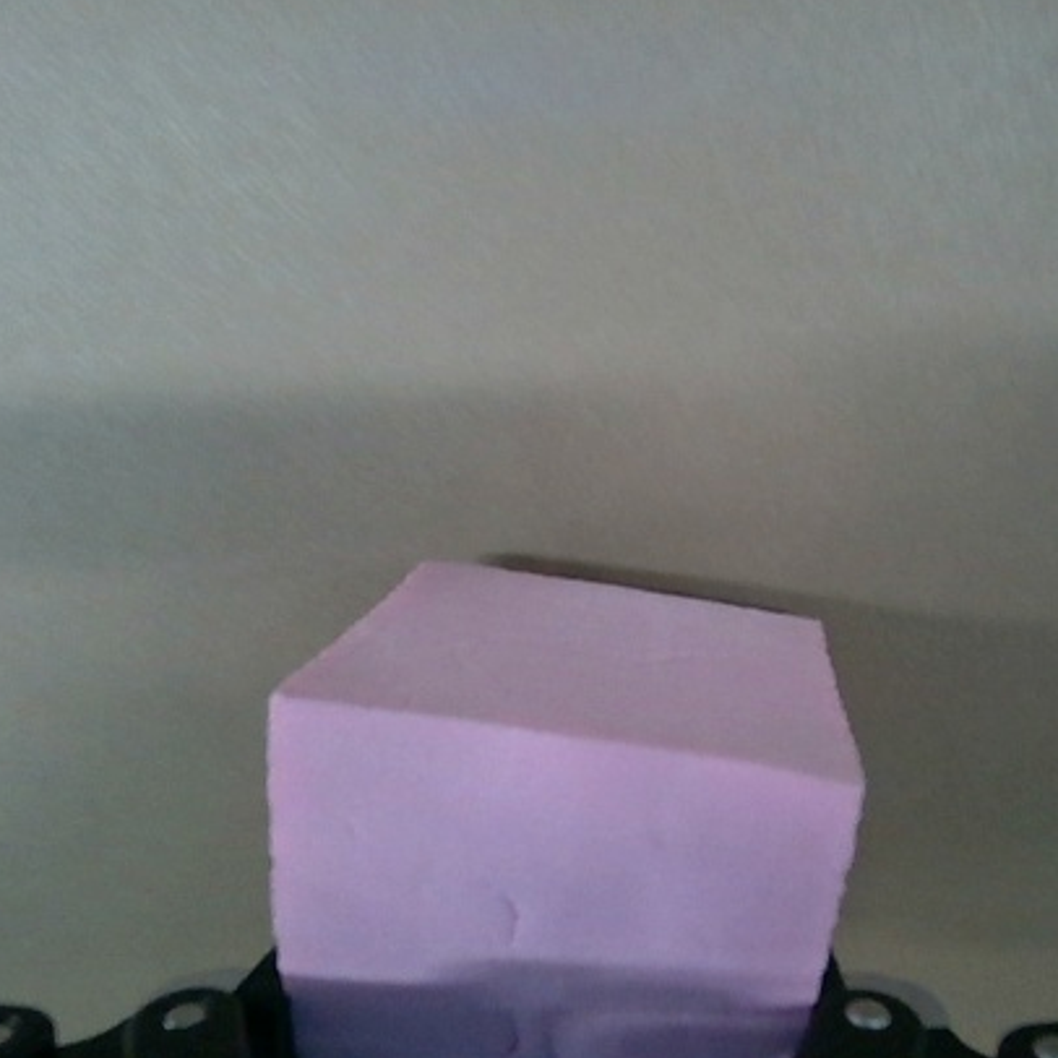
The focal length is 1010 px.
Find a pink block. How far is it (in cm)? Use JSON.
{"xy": [569, 801], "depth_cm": 10.6}
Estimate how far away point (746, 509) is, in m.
0.164
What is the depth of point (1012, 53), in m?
0.142
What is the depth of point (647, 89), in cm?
14.7
